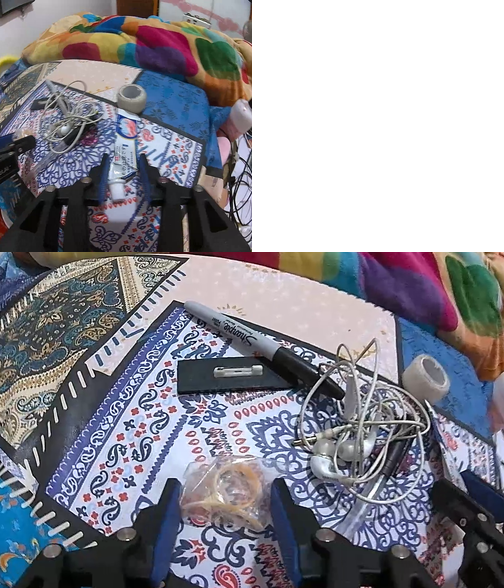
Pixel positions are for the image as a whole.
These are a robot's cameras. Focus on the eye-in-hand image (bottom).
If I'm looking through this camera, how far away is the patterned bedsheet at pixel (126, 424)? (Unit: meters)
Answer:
From where the picture was taken, the patterned bedsheet at pixel (126, 424) is about 0.142 meters away.
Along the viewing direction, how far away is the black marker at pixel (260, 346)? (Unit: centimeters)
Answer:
From where the picture was taken, the black marker at pixel (260, 346) is about 16.0 centimeters away.
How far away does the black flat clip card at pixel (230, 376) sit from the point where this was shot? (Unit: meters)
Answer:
From where the picture was taken, the black flat clip card at pixel (230, 376) is about 0.158 meters away.
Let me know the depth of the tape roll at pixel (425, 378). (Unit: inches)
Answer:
From the viewpoint of this photo, the tape roll at pixel (425, 378) is 5.7 inches away.
